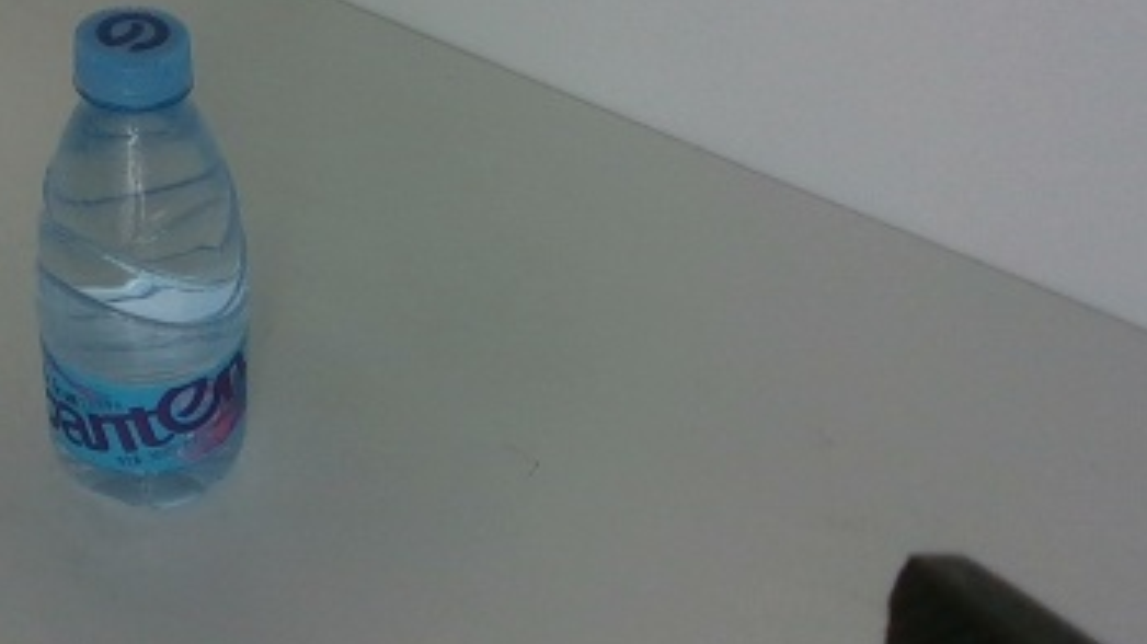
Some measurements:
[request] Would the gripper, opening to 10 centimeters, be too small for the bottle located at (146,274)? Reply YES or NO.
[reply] NO
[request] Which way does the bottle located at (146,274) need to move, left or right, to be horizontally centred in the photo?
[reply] right
